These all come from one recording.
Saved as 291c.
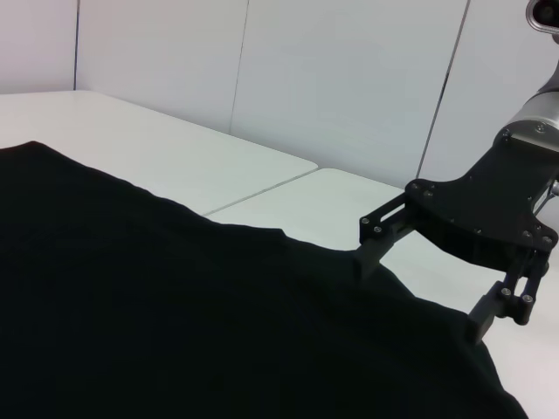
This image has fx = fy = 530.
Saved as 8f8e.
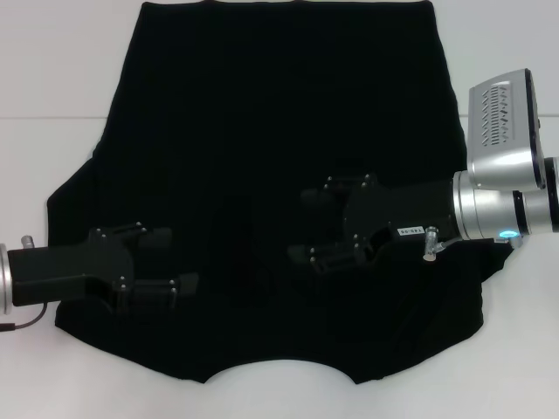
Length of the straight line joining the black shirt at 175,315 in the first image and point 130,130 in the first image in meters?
0.590 m
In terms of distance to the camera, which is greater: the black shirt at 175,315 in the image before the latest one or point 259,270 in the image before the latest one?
point 259,270 in the image before the latest one
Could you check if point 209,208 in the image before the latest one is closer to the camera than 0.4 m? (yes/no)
no
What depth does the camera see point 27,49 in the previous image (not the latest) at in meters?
1.035 m
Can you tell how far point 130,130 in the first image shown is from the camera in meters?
0.955 m
